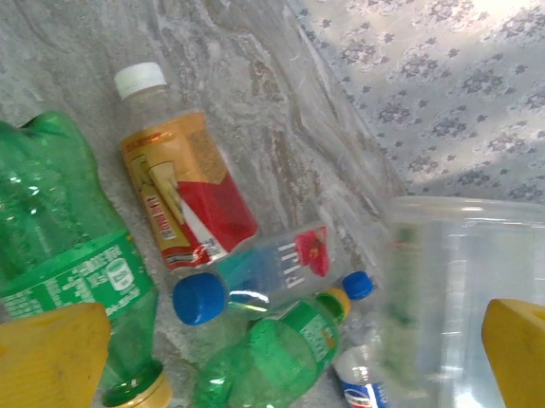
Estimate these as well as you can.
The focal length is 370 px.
Operator: Is the blue cap @ column 198, row 296 broader than 20 mm?
Robot: yep
Operator: Against the blue cap @ column 198, row 296, is the green bottle @ column 61, row 249 positioned right or left in this shot?
Robot: left
